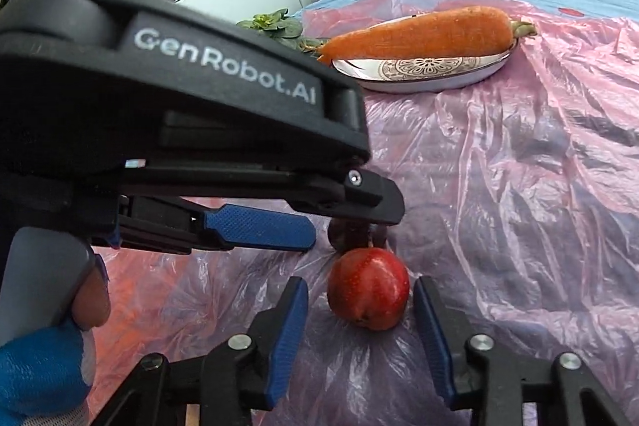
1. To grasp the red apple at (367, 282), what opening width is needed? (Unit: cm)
about 3.1 centimetres
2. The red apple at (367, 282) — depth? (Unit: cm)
about 10.7 centimetres
